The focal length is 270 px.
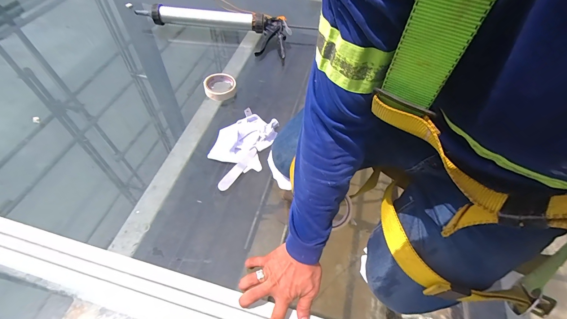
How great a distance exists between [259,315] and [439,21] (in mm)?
495

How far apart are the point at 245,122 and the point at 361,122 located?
1.410 ft

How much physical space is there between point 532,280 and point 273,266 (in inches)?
14.81

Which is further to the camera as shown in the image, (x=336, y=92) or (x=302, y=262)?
(x=302, y=262)

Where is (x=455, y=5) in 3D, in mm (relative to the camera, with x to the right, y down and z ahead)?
(111, -99, 174)

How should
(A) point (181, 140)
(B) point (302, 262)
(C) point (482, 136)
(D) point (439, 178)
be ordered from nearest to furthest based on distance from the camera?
(C) point (482, 136)
(D) point (439, 178)
(B) point (302, 262)
(A) point (181, 140)

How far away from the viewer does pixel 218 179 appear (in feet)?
2.089

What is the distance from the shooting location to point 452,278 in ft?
1.255

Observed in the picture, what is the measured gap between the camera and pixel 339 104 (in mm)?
292

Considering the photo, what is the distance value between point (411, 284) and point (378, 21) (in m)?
0.377

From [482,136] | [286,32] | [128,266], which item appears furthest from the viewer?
[286,32]

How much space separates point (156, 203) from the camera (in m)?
1.125

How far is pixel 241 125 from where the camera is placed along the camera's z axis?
68.9 cm

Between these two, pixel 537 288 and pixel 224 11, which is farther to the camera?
pixel 224 11

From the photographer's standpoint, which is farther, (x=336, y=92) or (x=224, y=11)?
(x=224, y=11)

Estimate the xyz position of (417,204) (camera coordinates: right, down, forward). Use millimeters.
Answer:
(219, 73, 441)

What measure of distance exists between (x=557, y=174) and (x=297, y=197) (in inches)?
11.11

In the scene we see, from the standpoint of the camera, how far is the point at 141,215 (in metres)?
1.082

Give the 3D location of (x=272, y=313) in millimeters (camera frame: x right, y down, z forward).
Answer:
(-20, 272, 478)

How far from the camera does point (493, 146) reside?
0.861 feet

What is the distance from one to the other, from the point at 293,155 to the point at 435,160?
0.842ft

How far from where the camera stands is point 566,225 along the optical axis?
18.4 centimetres

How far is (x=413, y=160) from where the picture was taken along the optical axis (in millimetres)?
433
